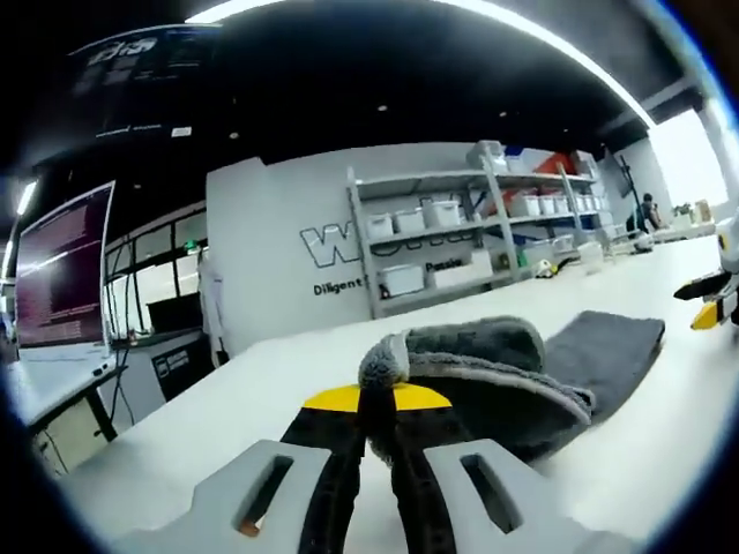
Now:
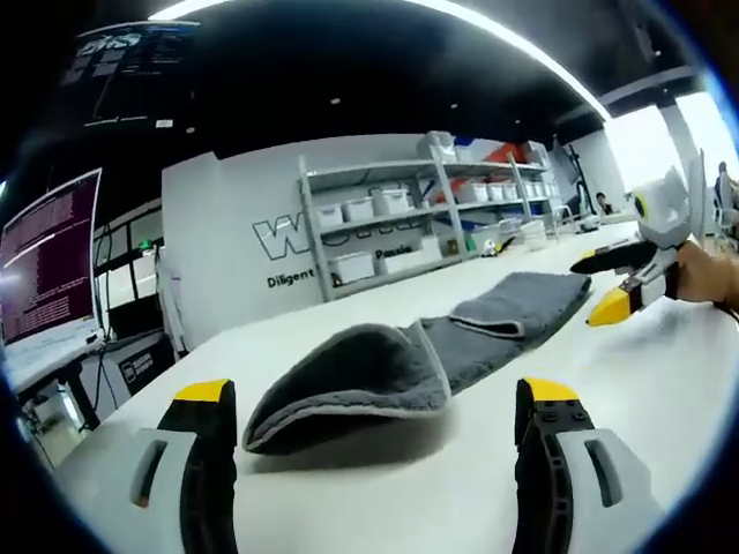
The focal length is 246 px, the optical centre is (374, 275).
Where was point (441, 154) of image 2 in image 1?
[492, 164]
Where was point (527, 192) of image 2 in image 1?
[577, 205]
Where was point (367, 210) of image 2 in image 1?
[418, 221]
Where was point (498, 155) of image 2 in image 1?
[548, 165]
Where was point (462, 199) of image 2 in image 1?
[514, 212]
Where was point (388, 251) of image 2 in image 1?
[438, 263]
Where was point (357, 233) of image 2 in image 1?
[407, 244]
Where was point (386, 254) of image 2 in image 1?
[436, 267]
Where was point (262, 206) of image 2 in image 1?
[309, 212]
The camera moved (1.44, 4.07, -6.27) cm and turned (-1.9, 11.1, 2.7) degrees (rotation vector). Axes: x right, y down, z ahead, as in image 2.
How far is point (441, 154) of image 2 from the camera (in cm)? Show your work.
In image 1: (492, 164)
Lens distortion: too large to triangulate
Estimated depth ~ 264.6 cm
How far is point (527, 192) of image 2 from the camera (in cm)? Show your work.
In image 1: (577, 205)
Lens distortion: too large to triangulate
Estimated depth ~ 313.3 cm
